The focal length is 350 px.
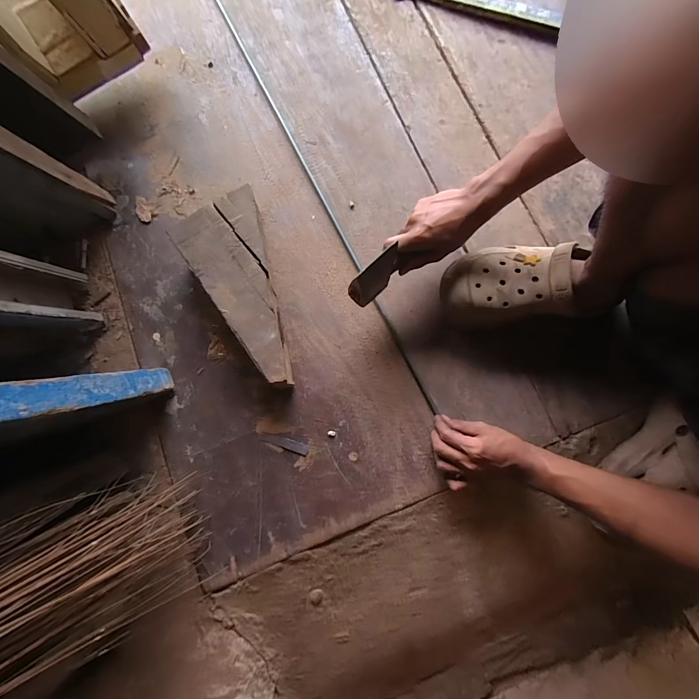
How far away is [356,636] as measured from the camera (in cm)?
51.5

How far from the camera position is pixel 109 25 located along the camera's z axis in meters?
0.508

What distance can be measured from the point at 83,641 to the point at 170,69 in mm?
847

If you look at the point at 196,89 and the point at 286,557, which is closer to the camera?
the point at 286,557

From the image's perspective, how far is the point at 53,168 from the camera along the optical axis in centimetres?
44.4

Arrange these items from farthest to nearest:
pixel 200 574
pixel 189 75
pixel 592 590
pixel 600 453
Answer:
1. pixel 189 75
2. pixel 592 590
3. pixel 600 453
4. pixel 200 574

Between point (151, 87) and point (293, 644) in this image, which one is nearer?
point (293, 644)

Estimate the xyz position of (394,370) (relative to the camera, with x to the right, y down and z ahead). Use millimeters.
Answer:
(68, 32, 525)

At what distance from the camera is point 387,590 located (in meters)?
0.510

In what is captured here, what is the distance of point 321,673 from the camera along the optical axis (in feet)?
1.698

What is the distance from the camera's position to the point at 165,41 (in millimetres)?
659

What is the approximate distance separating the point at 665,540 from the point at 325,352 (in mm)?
426

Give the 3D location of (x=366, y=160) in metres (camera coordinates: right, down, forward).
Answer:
(0.030, -0.326, 0.597)

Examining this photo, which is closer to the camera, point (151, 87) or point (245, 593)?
point (245, 593)

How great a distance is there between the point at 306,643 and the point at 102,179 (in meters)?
0.812

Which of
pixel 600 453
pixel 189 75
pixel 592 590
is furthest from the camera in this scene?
pixel 189 75

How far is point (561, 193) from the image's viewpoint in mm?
581

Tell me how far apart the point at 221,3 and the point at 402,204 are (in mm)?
564

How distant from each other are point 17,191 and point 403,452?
606 millimetres

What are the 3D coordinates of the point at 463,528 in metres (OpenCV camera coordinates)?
(0.167, 0.260, 0.504)

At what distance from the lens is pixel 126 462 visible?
47.2 cm

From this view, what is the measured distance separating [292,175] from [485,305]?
1.281 ft

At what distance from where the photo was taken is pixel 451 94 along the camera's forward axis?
0.619 meters
